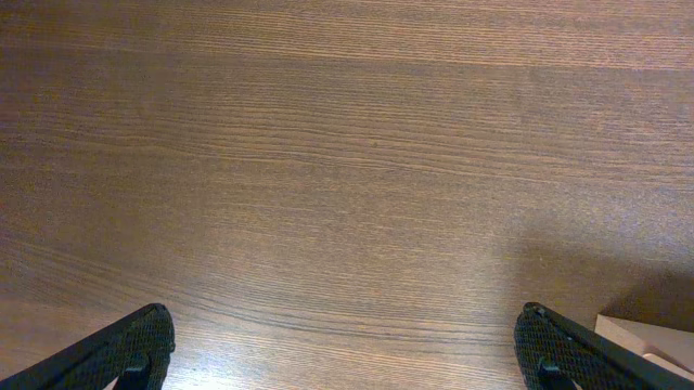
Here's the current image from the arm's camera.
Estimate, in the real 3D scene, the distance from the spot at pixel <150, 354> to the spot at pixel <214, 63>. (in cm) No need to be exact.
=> 33
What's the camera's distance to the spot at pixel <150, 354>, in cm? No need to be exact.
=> 8
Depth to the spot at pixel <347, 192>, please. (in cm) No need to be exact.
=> 34
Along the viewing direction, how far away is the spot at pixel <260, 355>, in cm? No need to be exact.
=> 35
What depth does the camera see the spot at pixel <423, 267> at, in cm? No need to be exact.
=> 33
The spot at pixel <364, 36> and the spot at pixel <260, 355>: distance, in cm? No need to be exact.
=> 33
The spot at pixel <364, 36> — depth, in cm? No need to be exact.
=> 34
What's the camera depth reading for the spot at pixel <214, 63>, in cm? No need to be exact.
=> 36
